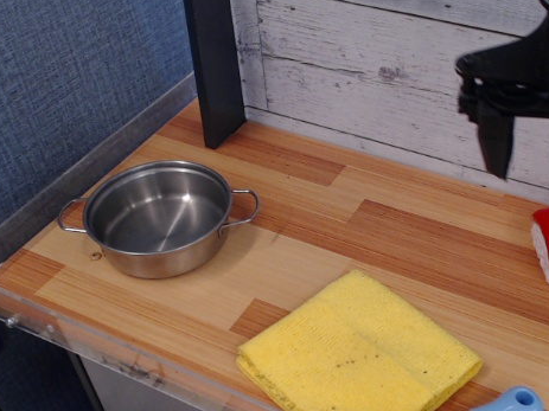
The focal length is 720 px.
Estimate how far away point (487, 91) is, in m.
0.330
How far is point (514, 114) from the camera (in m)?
0.333
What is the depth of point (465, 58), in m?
0.327
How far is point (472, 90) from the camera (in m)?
0.336
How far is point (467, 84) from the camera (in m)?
0.333
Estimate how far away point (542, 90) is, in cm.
33.4
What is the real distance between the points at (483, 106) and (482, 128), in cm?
1.3
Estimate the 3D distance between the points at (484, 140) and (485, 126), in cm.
1.0
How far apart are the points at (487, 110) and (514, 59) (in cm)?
2.5
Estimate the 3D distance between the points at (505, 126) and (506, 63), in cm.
2.8
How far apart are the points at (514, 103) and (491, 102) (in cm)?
1.2
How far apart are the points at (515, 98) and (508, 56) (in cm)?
2.0
